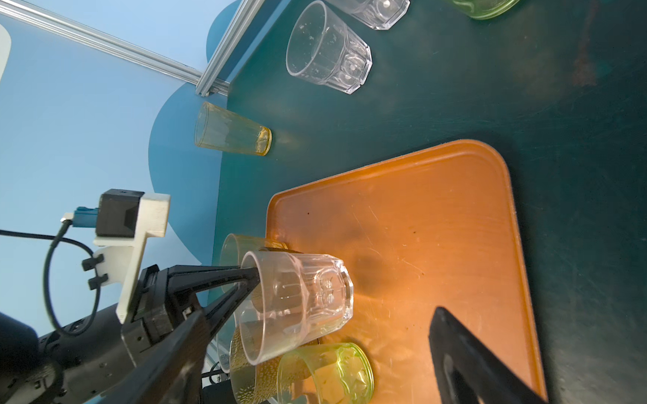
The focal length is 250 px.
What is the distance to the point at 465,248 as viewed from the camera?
22.0 centimetres

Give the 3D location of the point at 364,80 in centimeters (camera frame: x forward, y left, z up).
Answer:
(33.2, -5.5, 15.5)

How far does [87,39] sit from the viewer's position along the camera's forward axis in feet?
1.992

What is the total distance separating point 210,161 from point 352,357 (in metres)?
0.700

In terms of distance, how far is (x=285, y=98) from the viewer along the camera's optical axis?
502 millimetres

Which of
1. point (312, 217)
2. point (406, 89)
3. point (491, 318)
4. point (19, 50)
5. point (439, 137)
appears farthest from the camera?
point (19, 50)

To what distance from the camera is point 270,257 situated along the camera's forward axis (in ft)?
0.773

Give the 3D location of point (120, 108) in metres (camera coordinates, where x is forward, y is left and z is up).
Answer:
(0.663, 0.570, 0.247)

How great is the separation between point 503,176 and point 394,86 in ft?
0.513

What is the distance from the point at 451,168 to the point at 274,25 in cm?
57.5

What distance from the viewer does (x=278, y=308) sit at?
21.0 centimetres

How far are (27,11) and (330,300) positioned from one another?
928mm

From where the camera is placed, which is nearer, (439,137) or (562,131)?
(562,131)

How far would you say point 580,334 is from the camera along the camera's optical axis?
170mm

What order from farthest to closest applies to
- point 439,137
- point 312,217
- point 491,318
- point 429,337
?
point 312,217 → point 439,137 → point 491,318 → point 429,337

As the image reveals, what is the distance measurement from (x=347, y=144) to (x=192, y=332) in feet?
0.973

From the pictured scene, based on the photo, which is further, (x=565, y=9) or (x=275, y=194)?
(x=275, y=194)

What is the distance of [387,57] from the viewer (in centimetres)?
30.8

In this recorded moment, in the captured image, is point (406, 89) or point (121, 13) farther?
point (121, 13)

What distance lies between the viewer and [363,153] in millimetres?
323

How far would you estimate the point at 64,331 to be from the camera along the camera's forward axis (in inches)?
7.19

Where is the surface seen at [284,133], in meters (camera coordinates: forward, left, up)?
(0.490, 0.078, 0.130)

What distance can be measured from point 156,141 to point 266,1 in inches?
18.96
